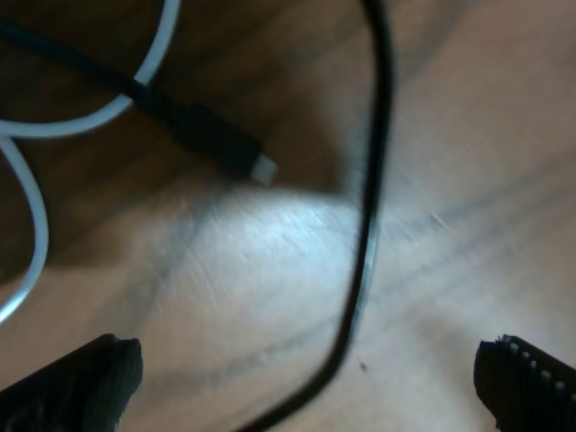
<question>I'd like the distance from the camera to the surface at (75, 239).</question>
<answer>4 in or so.</answer>
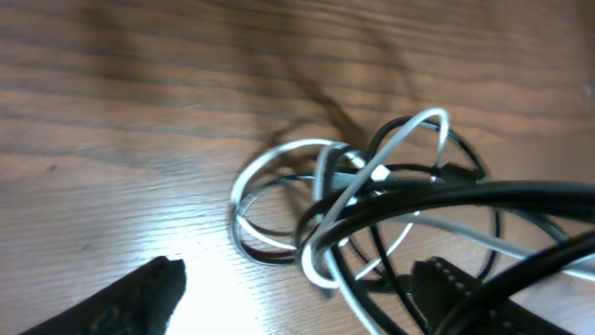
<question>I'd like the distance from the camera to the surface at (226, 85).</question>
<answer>6 in or so.</answer>
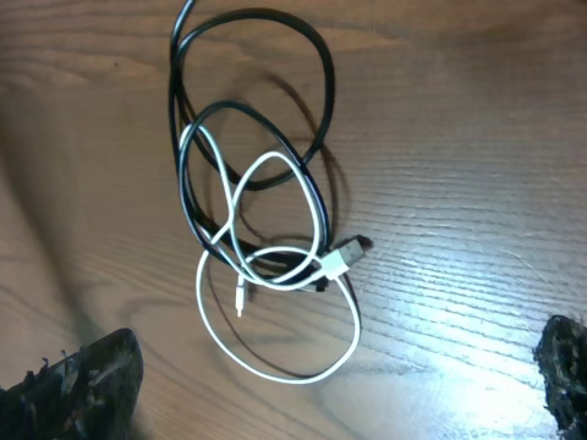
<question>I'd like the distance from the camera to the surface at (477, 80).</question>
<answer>7 in or so.</answer>
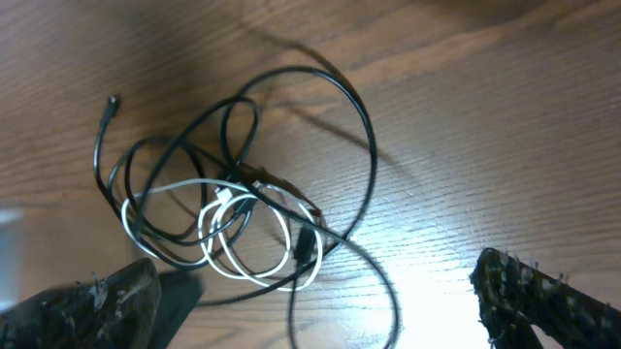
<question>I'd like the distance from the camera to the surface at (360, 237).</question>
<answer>10 in or so.</answer>
